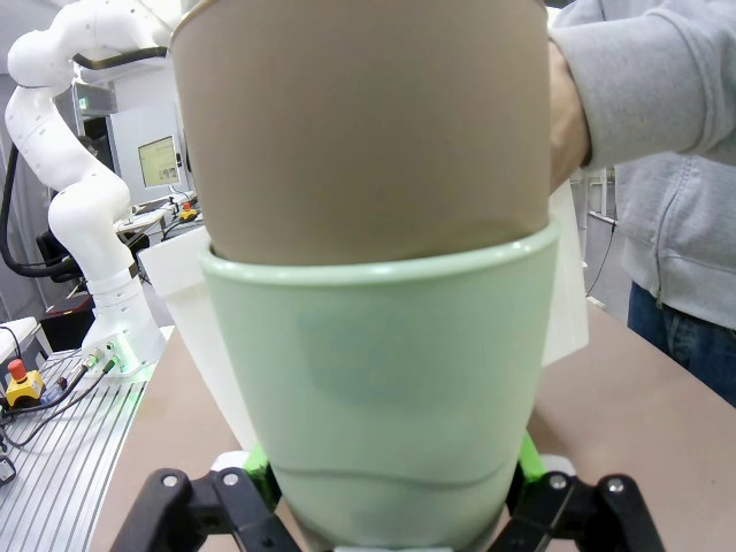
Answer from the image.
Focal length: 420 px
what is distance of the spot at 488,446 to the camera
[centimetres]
8.0 centimetres.

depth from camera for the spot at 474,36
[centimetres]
5.2 centimetres.

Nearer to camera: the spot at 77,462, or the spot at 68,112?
The spot at 77,462.

